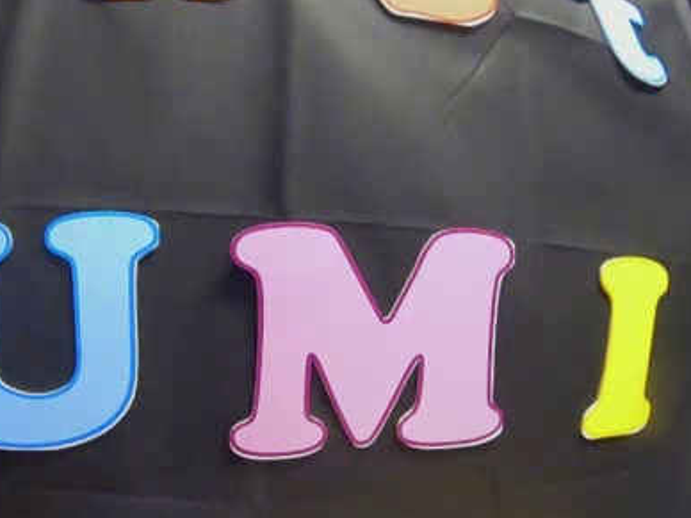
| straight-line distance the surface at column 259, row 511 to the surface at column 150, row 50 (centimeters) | 67.3 |
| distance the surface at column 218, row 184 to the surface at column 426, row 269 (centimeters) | 27.4 |
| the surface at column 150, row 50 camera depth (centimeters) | 64.2 |
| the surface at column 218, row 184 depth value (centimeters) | 64.1 |
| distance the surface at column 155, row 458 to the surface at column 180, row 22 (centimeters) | 62.3 |
